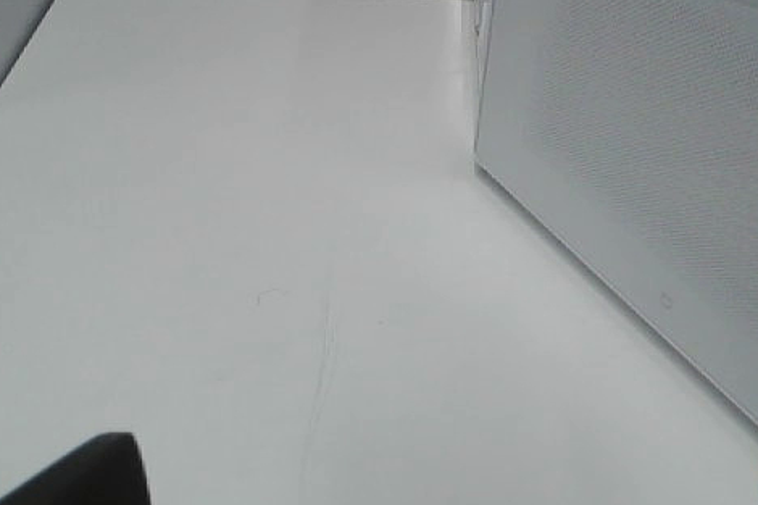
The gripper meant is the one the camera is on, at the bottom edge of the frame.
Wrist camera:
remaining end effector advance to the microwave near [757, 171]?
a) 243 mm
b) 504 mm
a

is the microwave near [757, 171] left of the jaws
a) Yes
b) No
b

